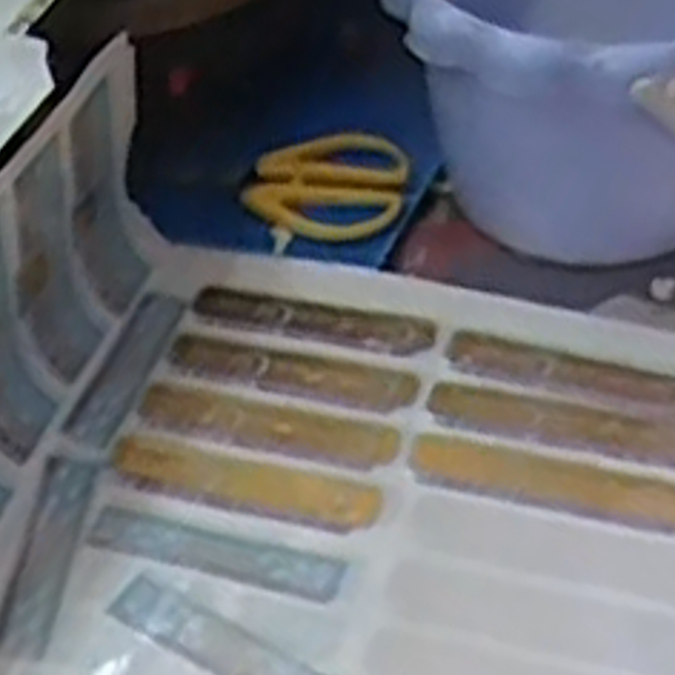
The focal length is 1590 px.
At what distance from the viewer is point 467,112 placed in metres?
0.60

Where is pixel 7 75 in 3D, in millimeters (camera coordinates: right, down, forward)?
(-106, -83, 498)

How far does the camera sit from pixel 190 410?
1.882 feet

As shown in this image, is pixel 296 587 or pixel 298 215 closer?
pixel 296 587

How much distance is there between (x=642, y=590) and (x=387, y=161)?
223mm

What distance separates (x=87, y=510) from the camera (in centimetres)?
53.8

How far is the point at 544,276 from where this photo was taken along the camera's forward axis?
25.05 inches

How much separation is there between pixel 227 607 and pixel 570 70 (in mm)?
213

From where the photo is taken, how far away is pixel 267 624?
0.50 metres

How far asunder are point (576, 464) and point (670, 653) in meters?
0.08

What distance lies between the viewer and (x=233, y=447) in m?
0.56

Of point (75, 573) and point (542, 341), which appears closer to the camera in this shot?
point (75, 573)

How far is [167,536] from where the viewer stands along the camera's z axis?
52.8cm

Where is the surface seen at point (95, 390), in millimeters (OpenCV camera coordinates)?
(-88, 19, 582)

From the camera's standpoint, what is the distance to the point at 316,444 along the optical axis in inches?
22.21

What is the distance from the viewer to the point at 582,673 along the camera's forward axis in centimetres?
49.1

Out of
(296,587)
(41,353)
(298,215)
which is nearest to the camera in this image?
(296,587)

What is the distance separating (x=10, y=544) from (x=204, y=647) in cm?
7.7

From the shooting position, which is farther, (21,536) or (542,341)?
(542,341)

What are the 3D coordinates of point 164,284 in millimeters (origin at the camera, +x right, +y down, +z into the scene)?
(-68, -21, 625)

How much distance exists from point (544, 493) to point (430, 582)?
0.180 ft

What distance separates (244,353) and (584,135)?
5.82 inches

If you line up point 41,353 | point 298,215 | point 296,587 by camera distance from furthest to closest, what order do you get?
point 298,215 → point 41,353 → point 296,587
